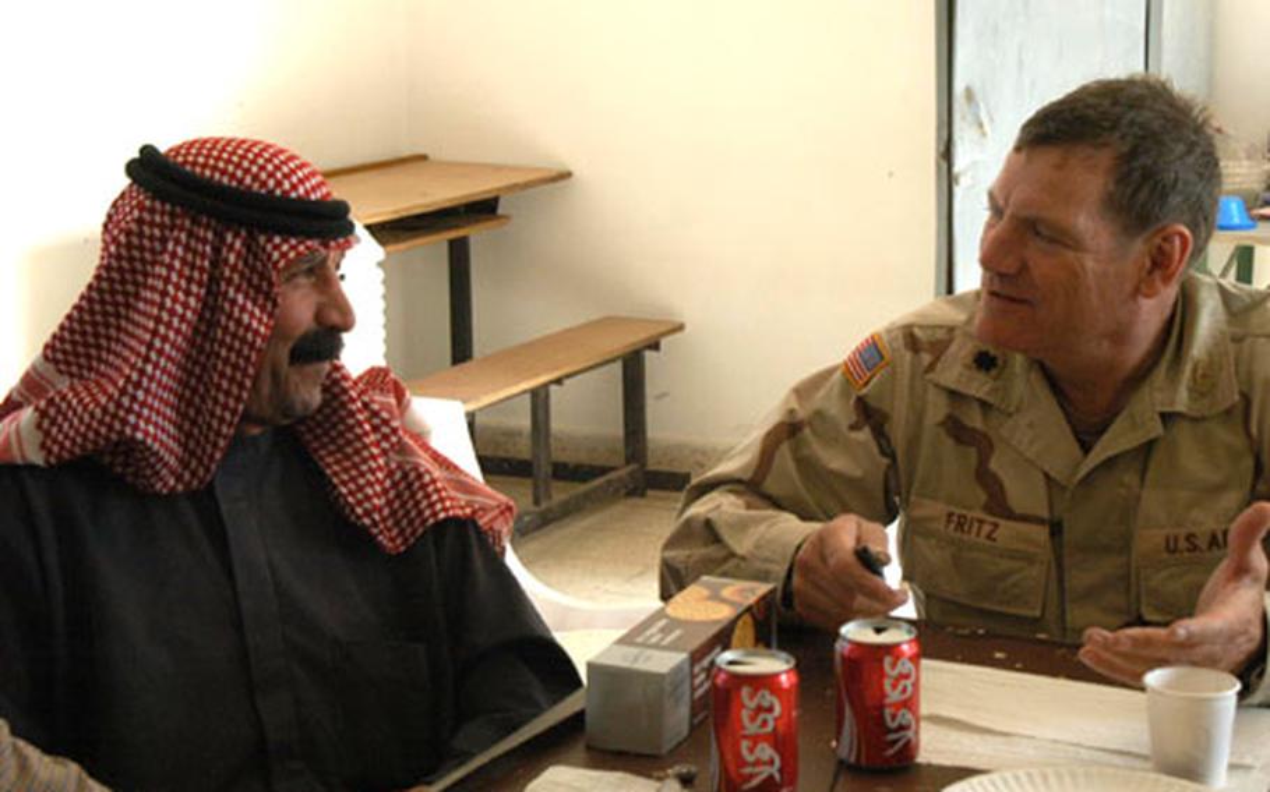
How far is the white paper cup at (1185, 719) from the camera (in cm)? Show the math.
Endpoints: (1191, 666), (1191, 781)
Actual span ≈ 10.3 cm
Apparent span = 781 − 666 = 115 px
Focal length ≈ 1930 px
Depth = focal length × actual span ÷ apparent span = 1930 × 10.3 ÷ 115 = 172.9 cm
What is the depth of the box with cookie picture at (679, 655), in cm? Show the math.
Endpoints: (757, 581), (592, 748)
Actual span ≈ 22.2 cm
Apparent span = √((757 − 592)² + (748 − 581)²) = 235 px
Depth = focal length × actual span ÷ apparent span = 1930 × 22.2 ÷ 235 = 182.3 cm
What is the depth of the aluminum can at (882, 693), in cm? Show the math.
Endpoints: (878, 617), (877, 771)
Actual span ≈ 13.9 cm
Apparent span = √((878 − 877)² + (771 − 617)²) = 154 px
Depth = focal length × actual span ÷ apparent span = 1930 × 13.9 ÷ 154 = 174.2 cm
